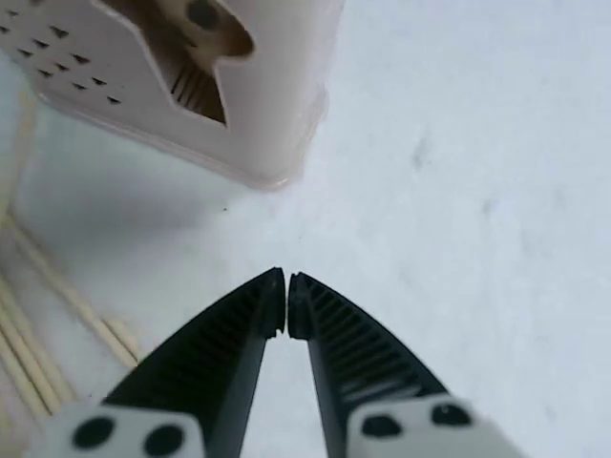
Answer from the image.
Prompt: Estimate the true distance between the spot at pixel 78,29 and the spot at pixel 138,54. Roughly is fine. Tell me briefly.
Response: Just about 2 cm.

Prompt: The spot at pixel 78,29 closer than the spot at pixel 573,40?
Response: yes

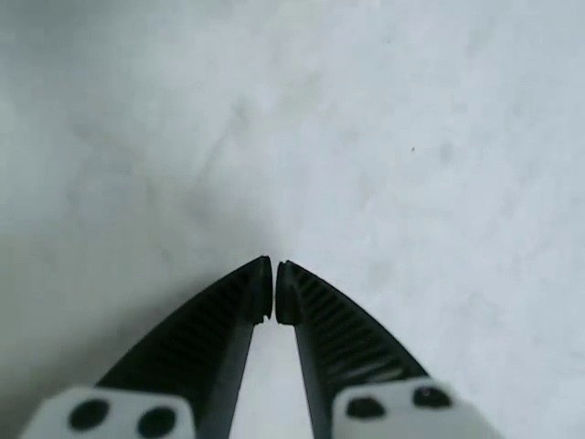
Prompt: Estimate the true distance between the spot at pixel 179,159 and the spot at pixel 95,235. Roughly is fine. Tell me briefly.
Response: Just about 4 cm.

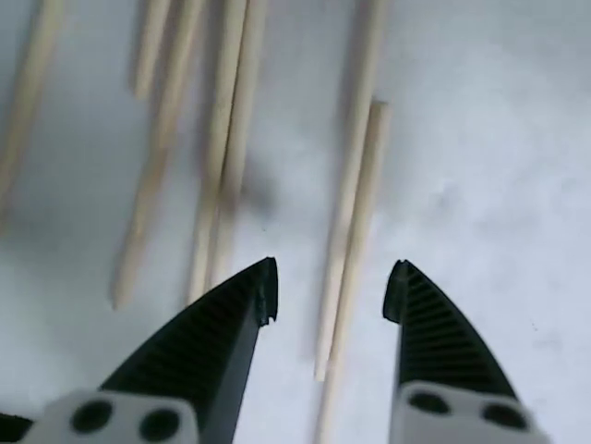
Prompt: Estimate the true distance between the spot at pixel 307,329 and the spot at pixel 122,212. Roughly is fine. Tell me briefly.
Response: Just about 8 cm.

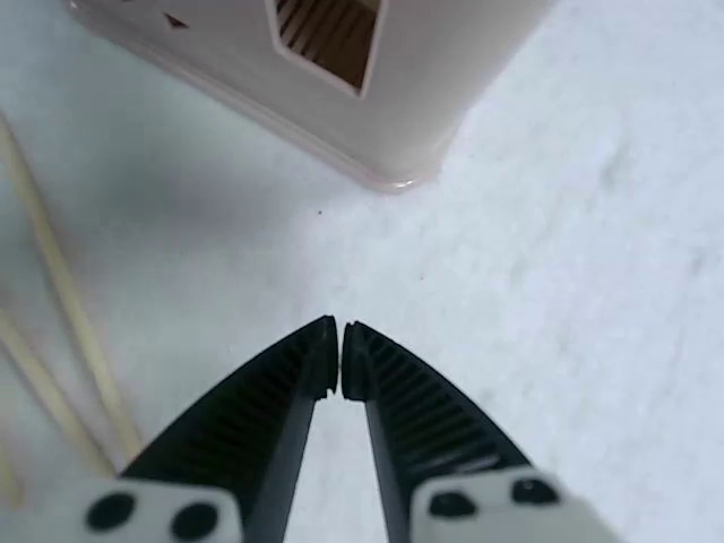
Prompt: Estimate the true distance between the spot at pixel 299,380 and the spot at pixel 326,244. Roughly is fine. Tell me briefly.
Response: Just about 8 cm.

